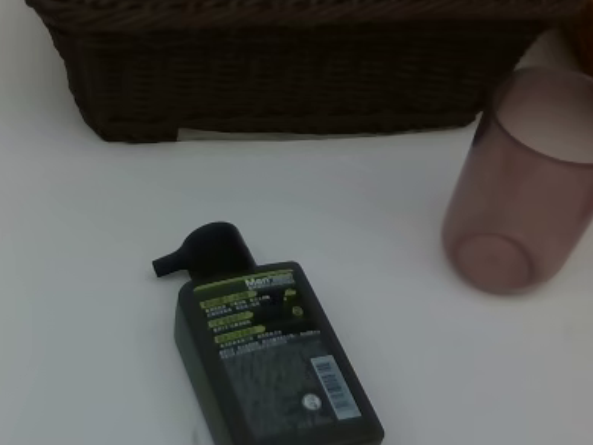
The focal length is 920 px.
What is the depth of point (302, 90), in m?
0.51
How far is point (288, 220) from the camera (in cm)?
50.8
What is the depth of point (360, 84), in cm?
50.8
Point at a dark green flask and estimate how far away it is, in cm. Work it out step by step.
Position in the image: (272, 377)
Edges: (193, 385), (333, 329)
Size in pixels = √((333 − 193)² + (385 − 329)²) = 151 px
Physical size ≈ 6.7 cm
Depth = focal length × physical size / size in pixels = 920 × 6.7 / 151 = 40.8 cm
